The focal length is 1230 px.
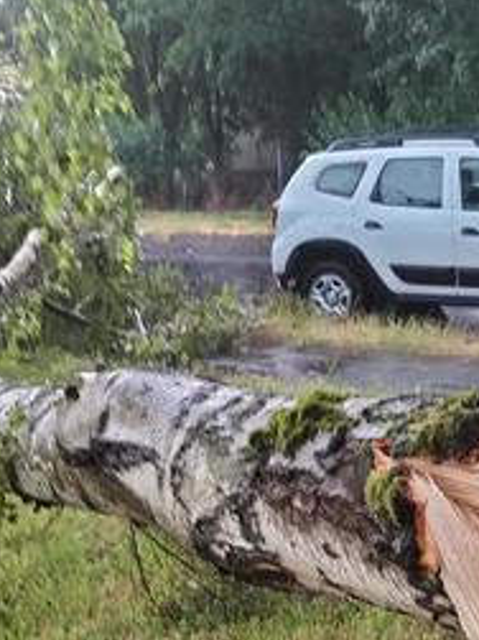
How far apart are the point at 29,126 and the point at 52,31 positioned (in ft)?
1.84

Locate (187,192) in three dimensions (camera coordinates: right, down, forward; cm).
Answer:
(-118, -290, 2860)

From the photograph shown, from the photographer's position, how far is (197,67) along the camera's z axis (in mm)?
27081

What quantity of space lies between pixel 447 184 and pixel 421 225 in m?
0.40

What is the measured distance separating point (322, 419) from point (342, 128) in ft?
72.6

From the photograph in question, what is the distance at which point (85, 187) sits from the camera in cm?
499

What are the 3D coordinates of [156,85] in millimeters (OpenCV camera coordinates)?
(-1824, -5197, 27980)

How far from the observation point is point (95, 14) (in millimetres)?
4077

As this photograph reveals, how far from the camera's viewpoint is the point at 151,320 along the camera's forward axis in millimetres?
9036

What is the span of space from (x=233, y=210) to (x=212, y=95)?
2625mm

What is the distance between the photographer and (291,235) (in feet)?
36.9

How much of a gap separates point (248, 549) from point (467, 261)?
8194 mm

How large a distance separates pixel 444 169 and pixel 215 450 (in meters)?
8.32

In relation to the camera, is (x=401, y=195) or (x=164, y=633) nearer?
(x=164, y=633)

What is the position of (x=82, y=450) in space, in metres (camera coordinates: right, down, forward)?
(-0.35, 0.30, 2.78)

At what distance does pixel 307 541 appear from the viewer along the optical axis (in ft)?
6.83

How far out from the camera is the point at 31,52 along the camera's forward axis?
14.0 feet

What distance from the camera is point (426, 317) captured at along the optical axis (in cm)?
1081

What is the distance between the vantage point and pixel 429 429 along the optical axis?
1.88 m
